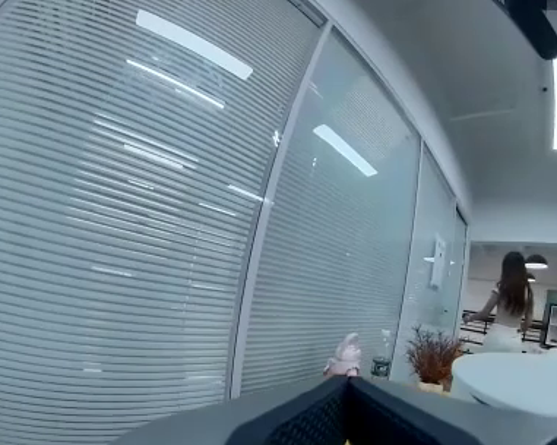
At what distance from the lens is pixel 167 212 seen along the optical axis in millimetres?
581

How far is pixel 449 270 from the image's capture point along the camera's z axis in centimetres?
175.4

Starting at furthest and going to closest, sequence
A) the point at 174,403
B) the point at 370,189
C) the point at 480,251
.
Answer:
the point at 480,251 > the point at 370,189 > the point at 174,403

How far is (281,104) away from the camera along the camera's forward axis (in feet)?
2.59

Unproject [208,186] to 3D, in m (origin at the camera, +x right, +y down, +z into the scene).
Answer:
(-0.195, -0.101, 0.643)

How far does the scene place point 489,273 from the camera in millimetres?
2986

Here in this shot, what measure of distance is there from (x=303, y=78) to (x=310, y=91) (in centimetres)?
6.0

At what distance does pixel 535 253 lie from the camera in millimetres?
2198

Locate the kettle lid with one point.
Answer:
(551, 384)

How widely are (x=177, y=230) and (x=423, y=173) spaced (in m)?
1.60

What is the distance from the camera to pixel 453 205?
190.1 centimetres

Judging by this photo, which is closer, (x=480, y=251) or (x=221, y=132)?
(x=221, y=132)

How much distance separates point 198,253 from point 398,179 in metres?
1.15

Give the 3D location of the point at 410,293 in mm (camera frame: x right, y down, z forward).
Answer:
(856, 452, 1216)

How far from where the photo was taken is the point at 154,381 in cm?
49.5

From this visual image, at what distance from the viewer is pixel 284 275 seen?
0.75 metres

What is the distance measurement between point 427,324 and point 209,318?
172.8 cm

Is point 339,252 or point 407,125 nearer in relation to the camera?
point 339,252
